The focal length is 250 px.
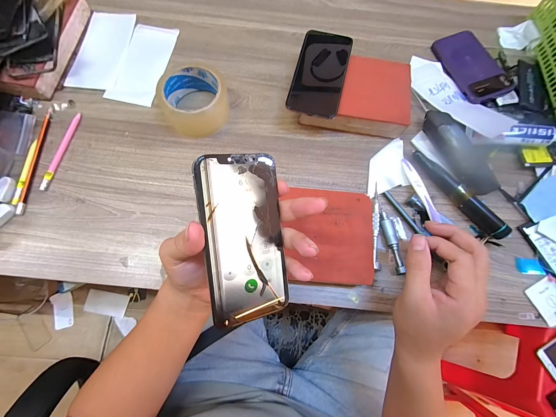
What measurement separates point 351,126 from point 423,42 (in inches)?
9.76

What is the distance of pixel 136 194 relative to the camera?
0.357 meters

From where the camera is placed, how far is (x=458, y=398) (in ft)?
2.831

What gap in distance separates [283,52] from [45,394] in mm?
660

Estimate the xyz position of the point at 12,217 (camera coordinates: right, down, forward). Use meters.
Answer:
(-0.355, 0.013, 0.336)

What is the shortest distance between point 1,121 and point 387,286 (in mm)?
609

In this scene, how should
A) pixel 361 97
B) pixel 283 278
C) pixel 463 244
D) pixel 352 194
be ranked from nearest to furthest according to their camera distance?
1. pixel 283 278
2. pixel 463 244
3. pixel 352 194
4. pixel 361 97

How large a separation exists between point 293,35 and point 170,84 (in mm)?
244

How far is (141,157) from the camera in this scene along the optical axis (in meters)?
0.373

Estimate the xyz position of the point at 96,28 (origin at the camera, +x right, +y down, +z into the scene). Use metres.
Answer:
(-0.319, -0.316, 0.440)

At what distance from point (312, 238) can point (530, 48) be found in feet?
1.812

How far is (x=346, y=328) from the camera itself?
50.8 centimetres

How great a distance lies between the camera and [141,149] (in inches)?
14.86

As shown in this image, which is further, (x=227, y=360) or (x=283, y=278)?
(x=227, y=360)

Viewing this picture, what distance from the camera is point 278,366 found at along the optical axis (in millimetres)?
454

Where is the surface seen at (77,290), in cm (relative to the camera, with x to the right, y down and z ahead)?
(-79.2, 32.5, 99.1)

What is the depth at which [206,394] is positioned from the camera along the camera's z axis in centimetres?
39.9

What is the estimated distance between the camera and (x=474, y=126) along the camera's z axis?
15.25 inches

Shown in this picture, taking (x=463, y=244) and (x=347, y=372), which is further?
(x=347, y=372)

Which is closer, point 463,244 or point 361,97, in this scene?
point 463,244

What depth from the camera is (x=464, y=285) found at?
0.248 meters

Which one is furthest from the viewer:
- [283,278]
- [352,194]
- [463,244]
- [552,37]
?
[552,37]

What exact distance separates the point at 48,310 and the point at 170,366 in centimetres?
102.6
